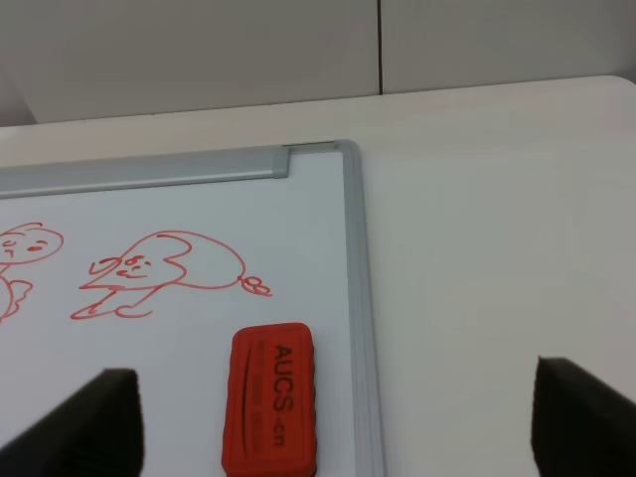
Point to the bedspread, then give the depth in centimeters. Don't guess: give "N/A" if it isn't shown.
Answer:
N/A
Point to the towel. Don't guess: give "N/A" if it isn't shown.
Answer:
N/A
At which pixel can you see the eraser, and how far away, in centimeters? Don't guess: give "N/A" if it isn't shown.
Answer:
column 270, row 411, 37.7 centimetres
